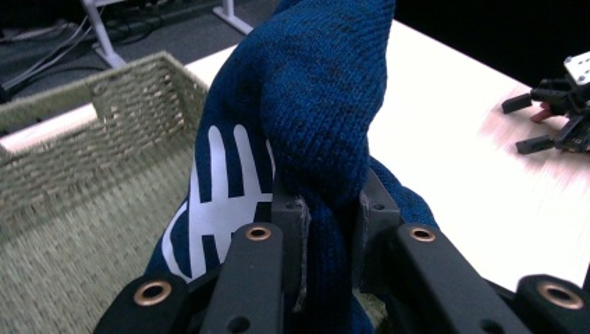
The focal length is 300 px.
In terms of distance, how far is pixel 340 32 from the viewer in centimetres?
9.0

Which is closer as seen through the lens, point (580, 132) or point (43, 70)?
point (580, 132)

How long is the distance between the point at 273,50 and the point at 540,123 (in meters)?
0.592

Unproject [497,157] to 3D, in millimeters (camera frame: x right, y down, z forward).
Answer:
(303, -13, 445)

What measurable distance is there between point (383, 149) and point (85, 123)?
365mm

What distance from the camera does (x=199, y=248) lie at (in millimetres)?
133

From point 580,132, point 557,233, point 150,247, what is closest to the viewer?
point 150,247

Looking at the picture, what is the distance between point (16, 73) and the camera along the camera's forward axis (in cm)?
147.6

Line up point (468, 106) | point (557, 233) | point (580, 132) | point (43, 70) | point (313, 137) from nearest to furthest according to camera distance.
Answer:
point (313, 137) < point (557, 233) < point (580, 132) < point (468, 106) < point (43, 70)

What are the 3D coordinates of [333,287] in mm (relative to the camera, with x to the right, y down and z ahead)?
(11, 34, 85)

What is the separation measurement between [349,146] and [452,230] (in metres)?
0.339

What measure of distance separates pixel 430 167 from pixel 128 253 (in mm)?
383

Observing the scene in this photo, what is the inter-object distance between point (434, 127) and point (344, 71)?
43.8 cm

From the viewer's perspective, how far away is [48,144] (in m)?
0.296

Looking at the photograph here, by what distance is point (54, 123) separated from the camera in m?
0.377

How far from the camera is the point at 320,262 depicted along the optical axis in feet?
0.278

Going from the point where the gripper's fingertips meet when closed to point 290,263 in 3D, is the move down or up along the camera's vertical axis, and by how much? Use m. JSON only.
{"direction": "down", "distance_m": 0.019}

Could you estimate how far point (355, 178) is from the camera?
84 millimetres

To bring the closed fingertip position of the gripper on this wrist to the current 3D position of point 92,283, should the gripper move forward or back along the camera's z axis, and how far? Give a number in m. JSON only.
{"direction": "forward", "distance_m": 0.167}

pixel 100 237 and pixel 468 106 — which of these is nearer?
pixel 100 237

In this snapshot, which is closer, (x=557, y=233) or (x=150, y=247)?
(x=150, y=247)

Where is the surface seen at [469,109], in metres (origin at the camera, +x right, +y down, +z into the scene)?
(0.301, -0.098, 0.511)

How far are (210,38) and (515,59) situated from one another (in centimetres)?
154.8

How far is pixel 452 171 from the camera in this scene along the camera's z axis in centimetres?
41.6

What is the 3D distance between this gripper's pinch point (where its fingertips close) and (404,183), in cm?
31.3

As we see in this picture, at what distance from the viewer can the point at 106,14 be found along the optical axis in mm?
1836

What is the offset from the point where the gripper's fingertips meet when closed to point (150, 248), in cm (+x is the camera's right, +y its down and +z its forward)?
(-15.6, 7.7, 19.2)
